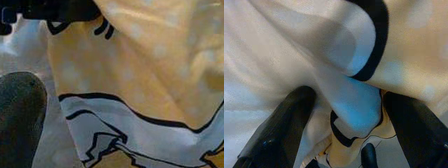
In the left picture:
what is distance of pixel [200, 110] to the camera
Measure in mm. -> Roughly 325 millimeters.
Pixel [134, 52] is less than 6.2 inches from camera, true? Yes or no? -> No.
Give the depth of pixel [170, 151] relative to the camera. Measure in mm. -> Roughly 380 millimeters.
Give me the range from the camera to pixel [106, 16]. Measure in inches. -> Roughly 11.6 inches.
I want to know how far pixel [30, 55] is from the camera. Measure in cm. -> Roughly 35.3 centimeters.
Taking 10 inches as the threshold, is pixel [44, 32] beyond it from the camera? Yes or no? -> Yes.
